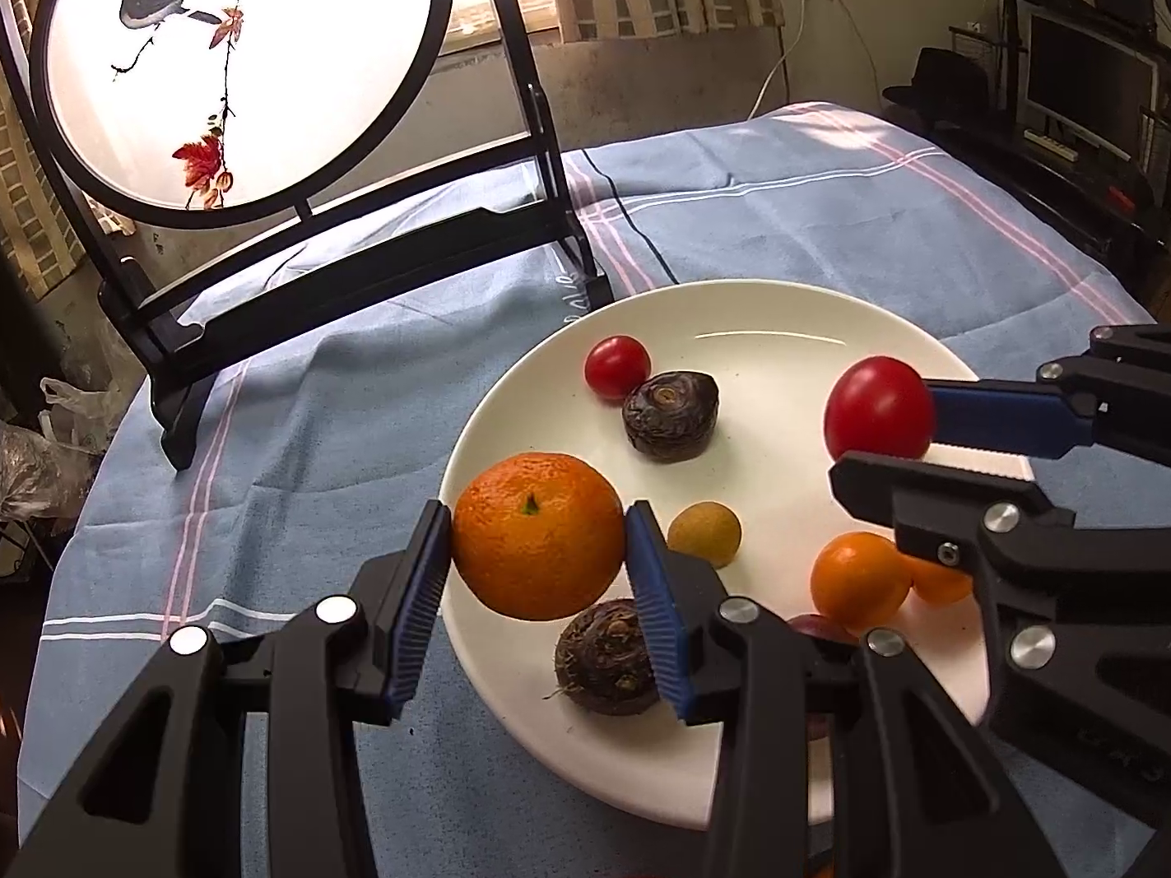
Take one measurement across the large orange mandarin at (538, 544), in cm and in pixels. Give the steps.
Actual span ≈ 4.1 cm
Edges: (538, 452), (538, 621)
Span in pixels = 621 − 452 = 169 px
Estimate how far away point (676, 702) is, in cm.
6.8
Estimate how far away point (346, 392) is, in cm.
32.3
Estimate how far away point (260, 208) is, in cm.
29.0
